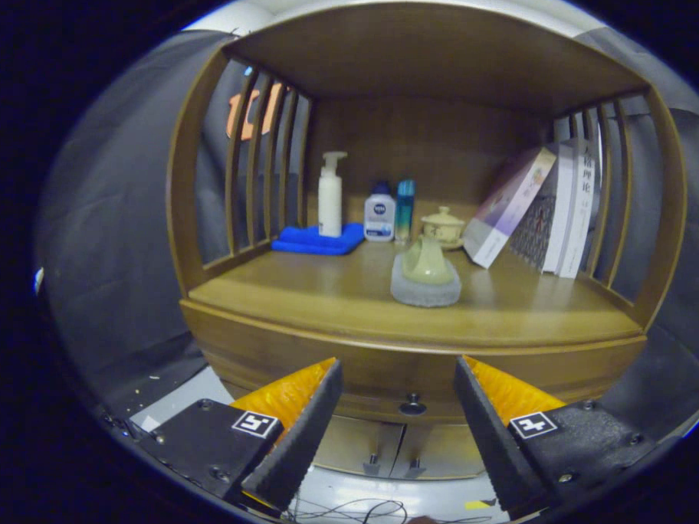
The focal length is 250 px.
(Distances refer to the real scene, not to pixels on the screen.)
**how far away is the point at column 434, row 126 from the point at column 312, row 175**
279 millimeters

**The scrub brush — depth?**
219 millimeters

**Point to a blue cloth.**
column 316, row 241

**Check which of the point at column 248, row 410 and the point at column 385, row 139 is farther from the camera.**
The point at column 385, row 139

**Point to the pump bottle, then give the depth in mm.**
column 331, row 194, 430 millimeters

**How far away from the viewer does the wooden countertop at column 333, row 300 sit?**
238 millimeters

